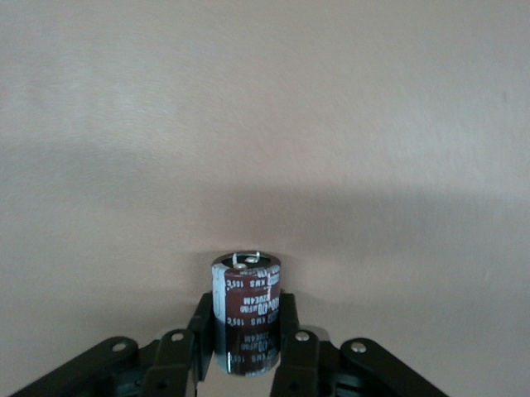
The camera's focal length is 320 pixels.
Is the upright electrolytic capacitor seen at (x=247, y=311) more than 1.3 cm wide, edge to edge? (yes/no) Yes
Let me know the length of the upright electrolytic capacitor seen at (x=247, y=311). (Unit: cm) Around 5.2 cm
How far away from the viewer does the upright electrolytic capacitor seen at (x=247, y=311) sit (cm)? Around 12.9 cm
